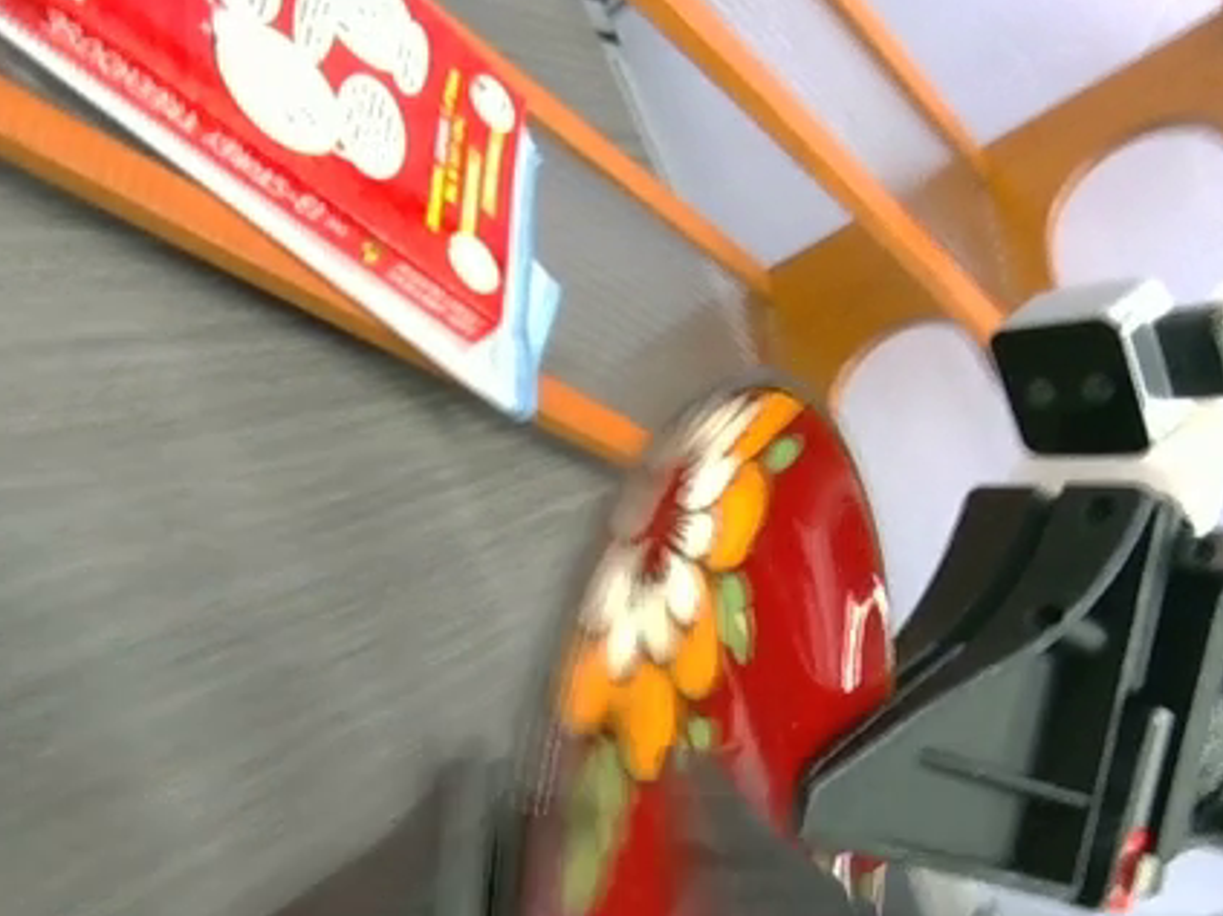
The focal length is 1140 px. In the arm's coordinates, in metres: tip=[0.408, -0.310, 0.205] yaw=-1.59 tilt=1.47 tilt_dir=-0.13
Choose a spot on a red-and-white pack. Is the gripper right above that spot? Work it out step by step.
Red-and-white pack: pixel (276, 47)
Spot straight below the gripper: (578, 765)
Offset right in the image ≈ -0.009 m
Offset up in the image ≈ 0.291 m
Image right, in the arm's axes = (cos(yaw), sin(yaw)) = (cos(-1.59), sin(-1.59)) = (-0.019, -1.000)
Image up, in the arm's axes = (-sin(yaw), cos(yaw)) = (1.000, -0.019)
Move = offset right × image right + offset up × image up = -0.009 × (-0.019, -1.000) + 0.291 × (1.000, -0.019) = (0.291, 0.003) m
Goal = tip + move = (0.408, -0.310) + (0.291, 0.003) = (0.699, -0.307) m
Distance to move = √(0.291² + 0.003²) = 0.291 m
Lined up (within 0.02 m)? 0.291 ≥ 0.02, so no
